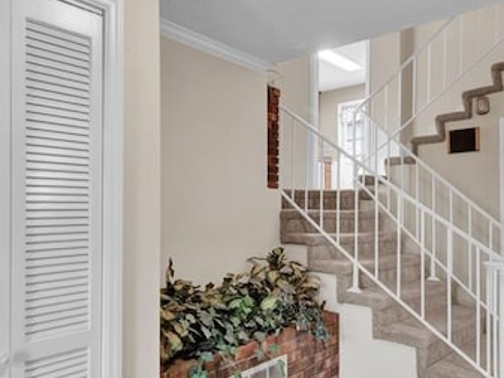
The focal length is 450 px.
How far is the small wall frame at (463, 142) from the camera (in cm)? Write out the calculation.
Edge pixels: (447, 140), (479, 140)
Actual span ≈ 27.9 cm
Apparent span = 479 − 447 = 32 px
Depth = focal length × actual span ÷ apparent span = 450 × 27.9 ÷ 32 = 392.3 cm
